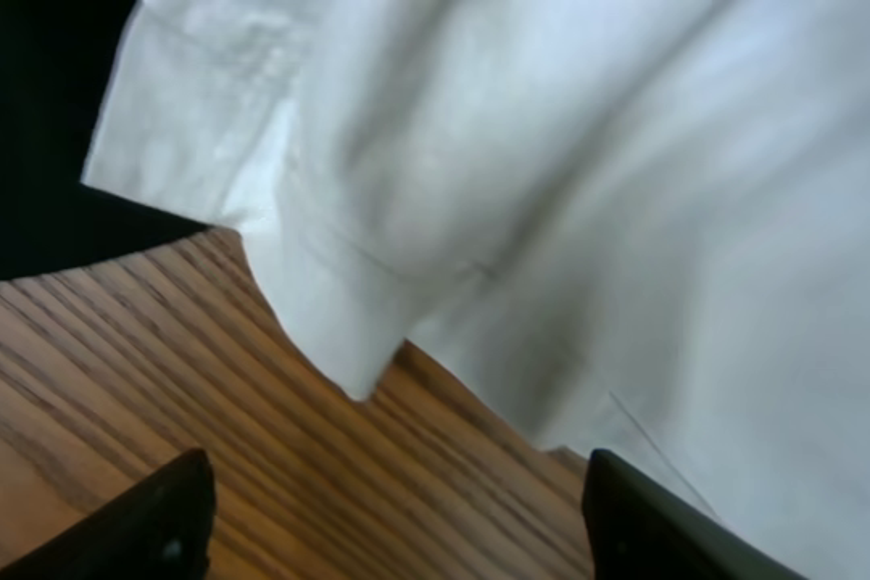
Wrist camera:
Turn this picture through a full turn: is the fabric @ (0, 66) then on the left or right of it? left
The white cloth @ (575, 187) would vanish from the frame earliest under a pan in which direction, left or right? left
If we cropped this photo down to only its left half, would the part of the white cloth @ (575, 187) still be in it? no
